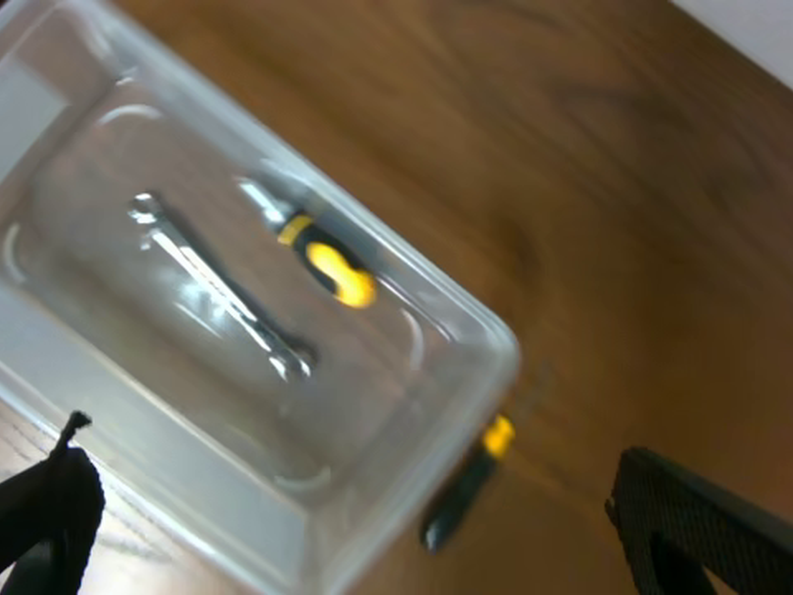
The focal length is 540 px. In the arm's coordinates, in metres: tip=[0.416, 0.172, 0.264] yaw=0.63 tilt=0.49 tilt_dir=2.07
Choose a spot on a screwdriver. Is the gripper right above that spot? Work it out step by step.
Screwdriver: at (329, 258)
Going straight down, the gripper lands at: (326, 368)
Error right in the picture ≈ 0.001 m
Error up in the picture ≈ 0.073 m
Picture right, in the arm's axes = (cos(yaw), sin(yaw)) = (cos(0.63), sin(0.63)) = (0.808, 0.589)
Picture up, in the arm's axes = (-sin(yaw), cos(yaw)) = (-0.589, 0.808)
Move = error right · picture right + error up · picture up = 0.001 · (0.808, 0.589) + 0.073 · (-0.589, 0.808) = (-0.042, 0.060) m
New position = tip + move = (0.416, 0.172) + (-0.042, 0.060) = (0.374, 0.232) m
Length of the move = √((-0.042)² + 0.060²) = 0.073 m
Lined up (within 0.02 m)? 0.073 ≥ 0.02, so no
